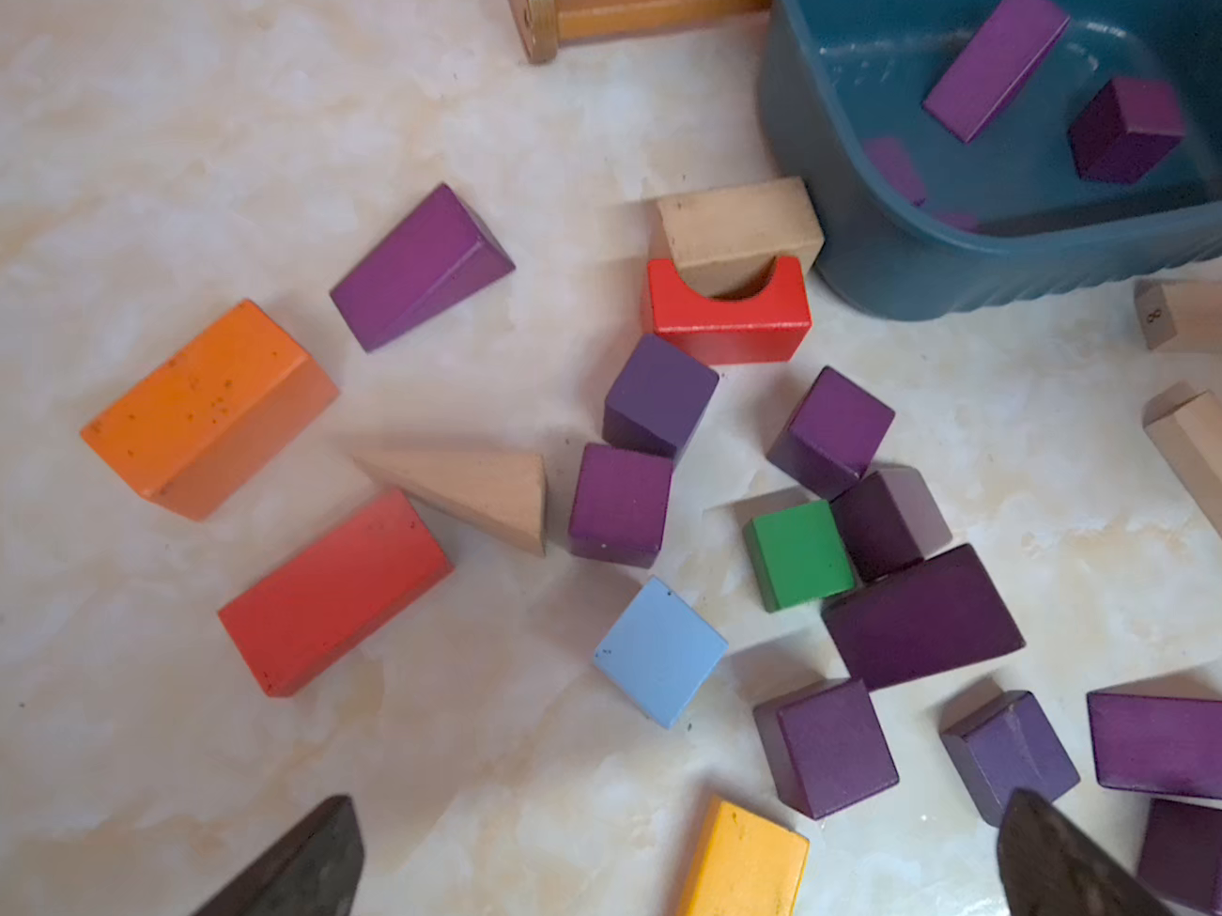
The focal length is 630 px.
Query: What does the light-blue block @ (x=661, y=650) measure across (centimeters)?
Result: 3.0 centimeters or so.
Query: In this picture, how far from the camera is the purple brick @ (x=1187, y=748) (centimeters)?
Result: Around 21.4 centimeters.
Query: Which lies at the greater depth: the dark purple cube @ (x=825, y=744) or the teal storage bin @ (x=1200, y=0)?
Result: The teal storage bin, I'd say.
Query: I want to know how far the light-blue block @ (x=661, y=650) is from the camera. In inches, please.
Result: Roughly 7.3 inches.
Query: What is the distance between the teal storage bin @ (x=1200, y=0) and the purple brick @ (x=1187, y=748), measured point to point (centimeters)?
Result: Somewhere around 29.9 centimeters.
